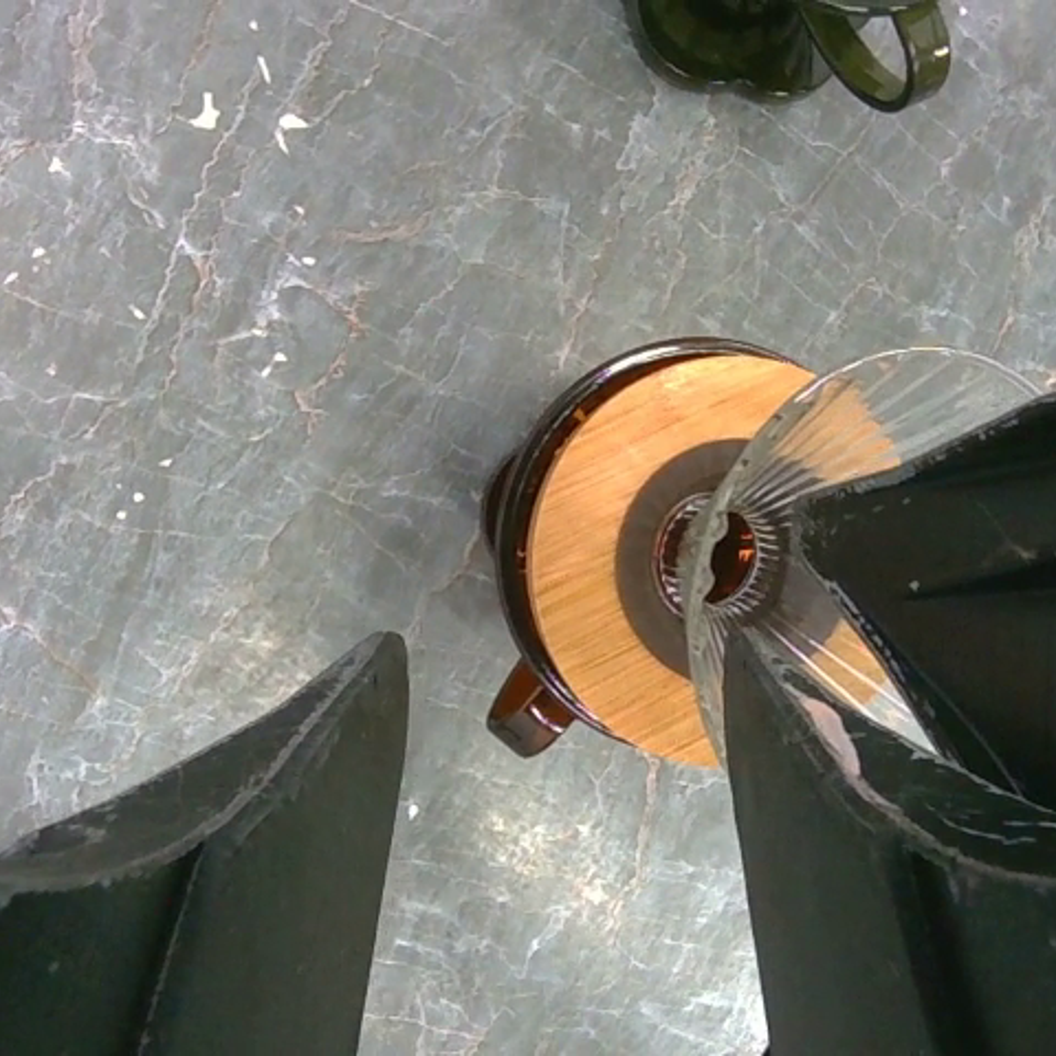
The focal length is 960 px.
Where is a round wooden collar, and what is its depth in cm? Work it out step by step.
Pixel: (652, 449)
Edges: (603, 724), (693, 358)
Apparent size = √((693 - 603)² + (724 - 358)²) = 377 px
True size ≈ 8.9 cm
Distance from the camera = focal length · true size / apparent size = 960 · 8.9 / 377 = 22.7 cm
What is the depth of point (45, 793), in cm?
29.2
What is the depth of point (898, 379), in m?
0.21
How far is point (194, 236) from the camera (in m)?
0.29
